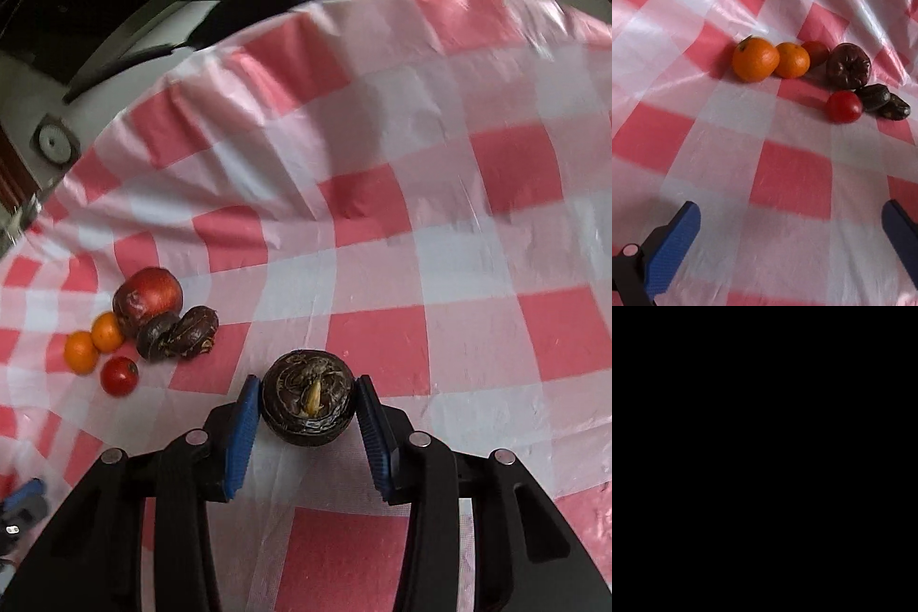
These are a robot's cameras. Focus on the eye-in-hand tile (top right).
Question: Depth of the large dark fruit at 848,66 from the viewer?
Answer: about 8.6 in

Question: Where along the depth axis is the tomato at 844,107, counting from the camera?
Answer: about 7.7 in

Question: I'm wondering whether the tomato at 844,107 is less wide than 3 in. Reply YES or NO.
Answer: YES

